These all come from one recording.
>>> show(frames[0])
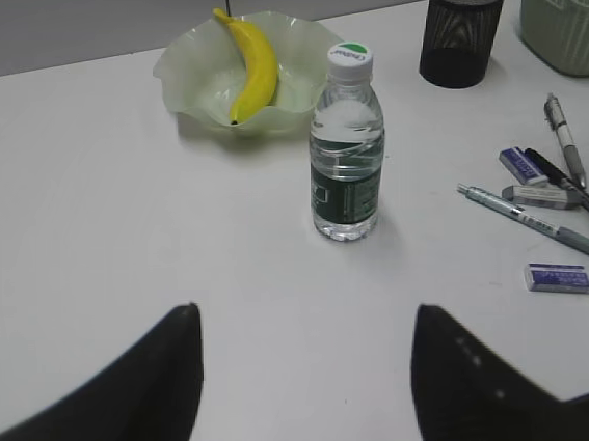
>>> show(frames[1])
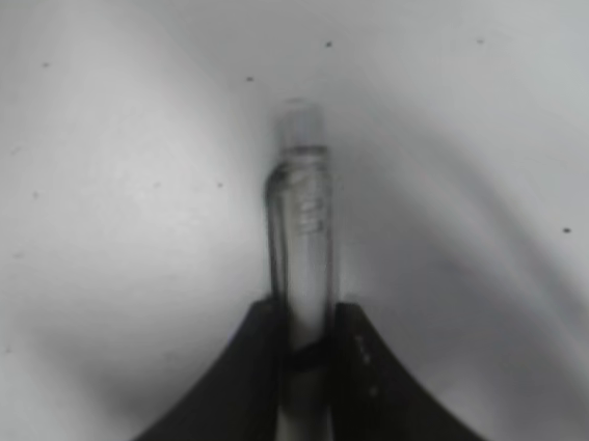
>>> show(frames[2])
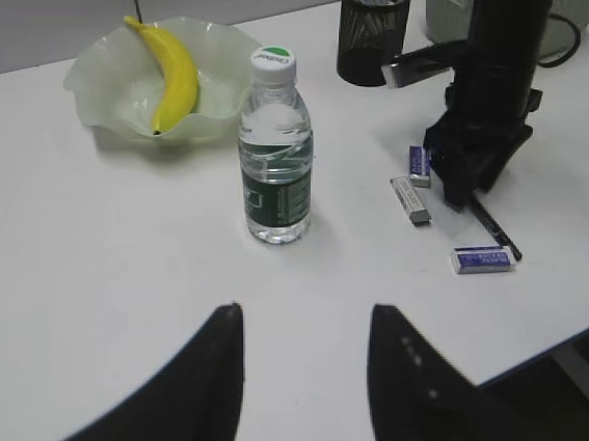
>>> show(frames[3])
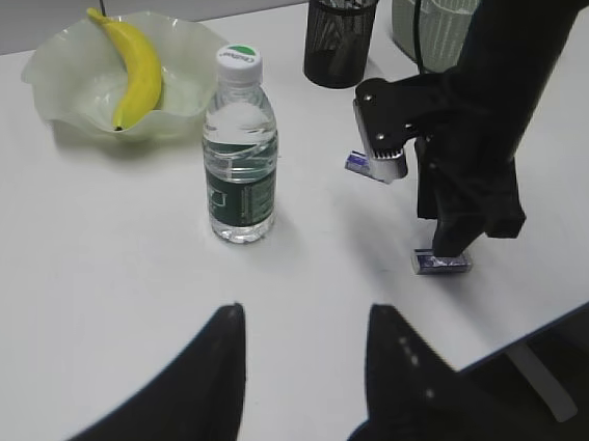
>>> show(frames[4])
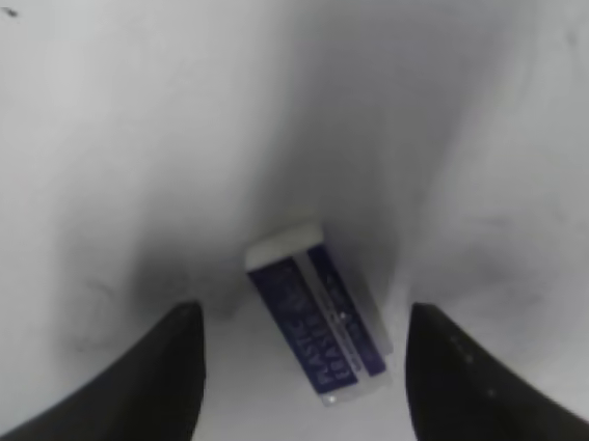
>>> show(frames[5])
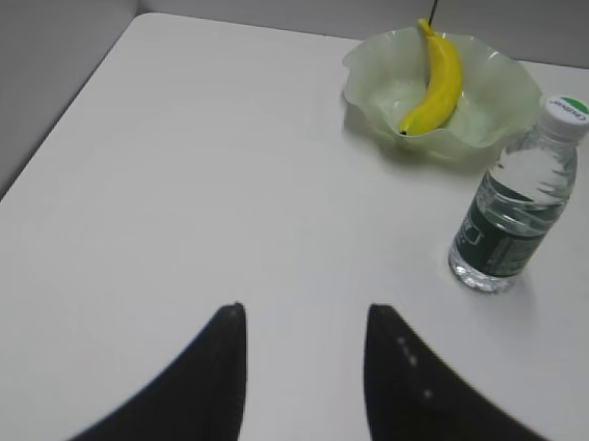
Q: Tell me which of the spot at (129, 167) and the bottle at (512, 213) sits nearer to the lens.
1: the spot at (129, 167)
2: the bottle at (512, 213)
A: 2
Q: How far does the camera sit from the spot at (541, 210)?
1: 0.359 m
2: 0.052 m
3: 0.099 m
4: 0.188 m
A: 1
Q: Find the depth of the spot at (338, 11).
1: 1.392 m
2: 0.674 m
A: 2
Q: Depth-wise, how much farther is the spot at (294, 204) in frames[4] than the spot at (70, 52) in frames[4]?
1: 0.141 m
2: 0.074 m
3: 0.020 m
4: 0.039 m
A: 3
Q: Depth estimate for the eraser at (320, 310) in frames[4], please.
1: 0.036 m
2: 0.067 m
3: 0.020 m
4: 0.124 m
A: 4
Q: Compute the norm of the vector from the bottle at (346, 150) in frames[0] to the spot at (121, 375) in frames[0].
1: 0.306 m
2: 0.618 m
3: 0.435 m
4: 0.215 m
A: 1
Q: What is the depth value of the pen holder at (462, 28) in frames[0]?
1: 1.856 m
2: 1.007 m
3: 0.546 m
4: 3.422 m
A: 3
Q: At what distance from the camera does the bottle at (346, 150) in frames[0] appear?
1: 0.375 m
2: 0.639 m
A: 1
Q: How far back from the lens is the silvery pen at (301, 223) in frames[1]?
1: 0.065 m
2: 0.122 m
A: 2
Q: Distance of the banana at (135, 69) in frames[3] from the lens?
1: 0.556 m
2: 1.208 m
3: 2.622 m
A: 1
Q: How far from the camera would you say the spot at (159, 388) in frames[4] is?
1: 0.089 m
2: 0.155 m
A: 1
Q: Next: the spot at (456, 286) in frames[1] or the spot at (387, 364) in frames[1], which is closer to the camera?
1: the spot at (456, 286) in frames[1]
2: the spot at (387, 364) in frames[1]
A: 2
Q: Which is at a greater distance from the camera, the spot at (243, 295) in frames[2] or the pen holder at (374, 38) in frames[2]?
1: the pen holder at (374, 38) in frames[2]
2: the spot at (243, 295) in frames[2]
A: 1
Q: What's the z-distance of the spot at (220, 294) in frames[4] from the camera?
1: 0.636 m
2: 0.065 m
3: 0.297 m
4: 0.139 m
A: 4
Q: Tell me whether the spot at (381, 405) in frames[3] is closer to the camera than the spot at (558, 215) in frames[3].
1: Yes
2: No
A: 1
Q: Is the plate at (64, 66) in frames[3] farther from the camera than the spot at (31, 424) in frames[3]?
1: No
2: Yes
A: 2
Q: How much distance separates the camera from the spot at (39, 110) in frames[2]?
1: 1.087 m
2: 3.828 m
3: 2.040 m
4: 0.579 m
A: 4
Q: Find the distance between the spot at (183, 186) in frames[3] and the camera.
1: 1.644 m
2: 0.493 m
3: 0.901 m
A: 2
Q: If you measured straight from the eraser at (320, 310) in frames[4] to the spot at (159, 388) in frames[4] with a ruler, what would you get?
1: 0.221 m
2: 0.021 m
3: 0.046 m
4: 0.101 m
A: 3
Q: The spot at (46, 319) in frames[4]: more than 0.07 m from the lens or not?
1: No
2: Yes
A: 2
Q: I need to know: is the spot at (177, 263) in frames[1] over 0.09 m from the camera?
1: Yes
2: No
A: 1
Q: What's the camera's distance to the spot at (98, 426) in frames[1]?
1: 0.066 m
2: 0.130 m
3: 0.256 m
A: 2
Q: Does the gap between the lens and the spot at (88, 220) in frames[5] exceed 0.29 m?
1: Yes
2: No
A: 1
